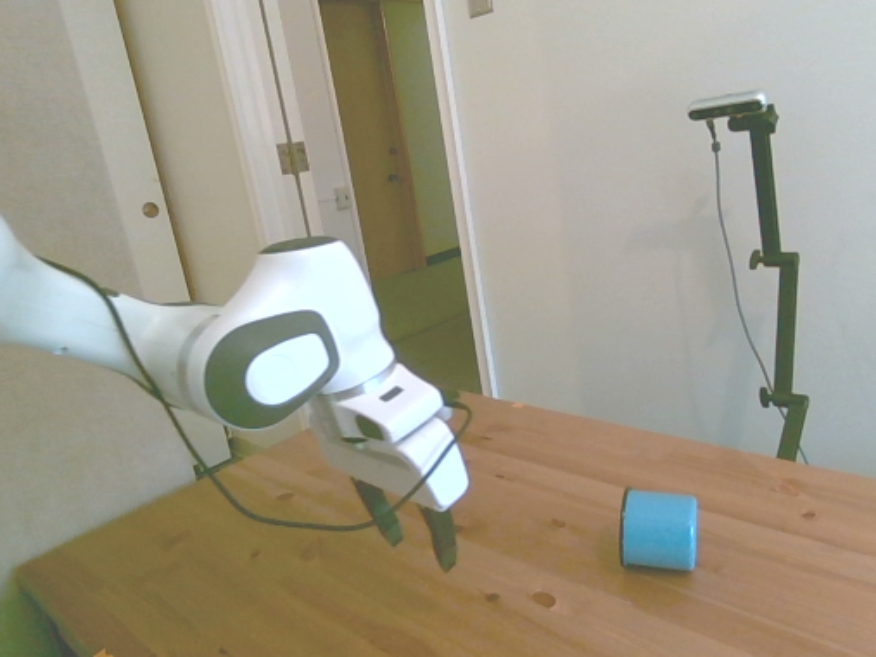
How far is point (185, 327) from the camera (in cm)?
56.7
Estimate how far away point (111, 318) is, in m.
0.553
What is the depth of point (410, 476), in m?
0.618
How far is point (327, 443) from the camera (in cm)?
71.3
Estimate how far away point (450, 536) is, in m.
0.672
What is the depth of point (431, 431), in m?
0.602
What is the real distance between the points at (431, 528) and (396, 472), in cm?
6.8
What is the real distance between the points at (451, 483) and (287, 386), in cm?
16.9
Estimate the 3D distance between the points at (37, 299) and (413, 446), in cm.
30.2
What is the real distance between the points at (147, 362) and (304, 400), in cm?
14.8
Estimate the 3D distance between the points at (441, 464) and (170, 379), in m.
0.235
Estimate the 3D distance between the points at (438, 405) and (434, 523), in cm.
12.5
